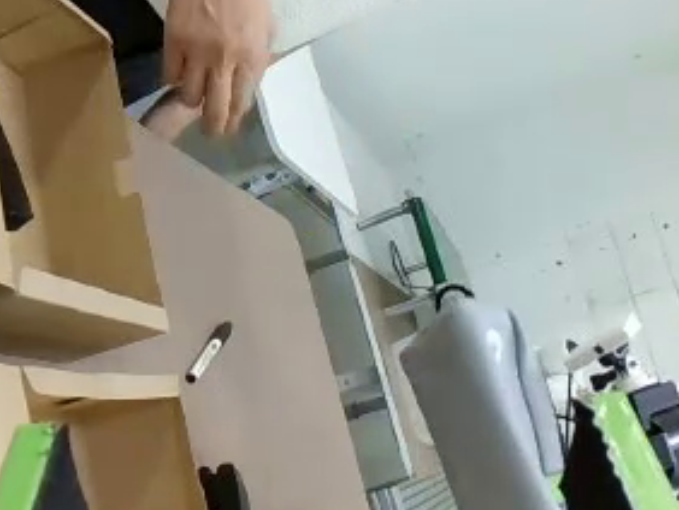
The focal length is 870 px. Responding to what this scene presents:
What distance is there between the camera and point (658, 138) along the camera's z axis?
359.3 cm

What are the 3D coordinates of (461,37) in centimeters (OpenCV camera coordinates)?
(47.2, -82.8, 325.3)

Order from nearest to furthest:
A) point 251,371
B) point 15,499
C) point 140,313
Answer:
point 15,499 → point 140,313 → point 251,371

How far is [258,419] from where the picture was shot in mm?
910

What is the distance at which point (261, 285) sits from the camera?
105.7 cm

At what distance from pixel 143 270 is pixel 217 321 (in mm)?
294

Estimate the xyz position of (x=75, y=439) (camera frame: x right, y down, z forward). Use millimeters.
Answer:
(-180, 129, 576)

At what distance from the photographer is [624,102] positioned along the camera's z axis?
12.036ft

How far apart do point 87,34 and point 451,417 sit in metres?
0.387

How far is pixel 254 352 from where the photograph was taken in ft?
3.160

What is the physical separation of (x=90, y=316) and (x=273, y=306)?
22.97 inches

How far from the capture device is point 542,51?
3.432m

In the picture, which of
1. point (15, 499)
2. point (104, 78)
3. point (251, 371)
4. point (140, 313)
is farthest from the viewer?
point (251, 371)

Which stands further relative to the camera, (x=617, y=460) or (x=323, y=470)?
(x=323, y=470)

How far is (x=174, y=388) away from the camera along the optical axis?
1.835 feet

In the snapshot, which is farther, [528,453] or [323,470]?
[323,470]

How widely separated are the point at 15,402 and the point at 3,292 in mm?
63

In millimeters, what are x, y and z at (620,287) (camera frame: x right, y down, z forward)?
(1167, 143, 3514)

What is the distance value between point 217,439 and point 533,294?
2976 mm

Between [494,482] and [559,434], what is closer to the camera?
[494,482]

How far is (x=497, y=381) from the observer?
573 mm

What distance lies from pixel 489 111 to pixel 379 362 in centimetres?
175.2

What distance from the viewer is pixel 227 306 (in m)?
0.930
